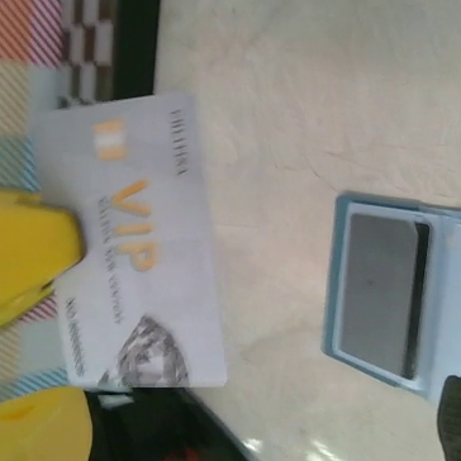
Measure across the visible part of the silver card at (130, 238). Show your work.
Actual size ≈ 8.4 cm
Edge pixels: (111, 103), (151, 385)
Size in the image = √((151 - 111)² + (385 - 103)²) = 285 px
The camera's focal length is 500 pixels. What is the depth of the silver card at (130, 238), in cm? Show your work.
Depth = focal length · actual size / size in the image = 500 · 8.4 / 285 = 14.7 cm
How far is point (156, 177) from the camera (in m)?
0.140
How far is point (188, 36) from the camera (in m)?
0.449
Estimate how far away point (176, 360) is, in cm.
14.7
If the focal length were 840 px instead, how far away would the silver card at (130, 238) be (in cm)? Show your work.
Depth = focal length · actual size / size in the image = 840 · 8.4 / 285 = 24.8 cm
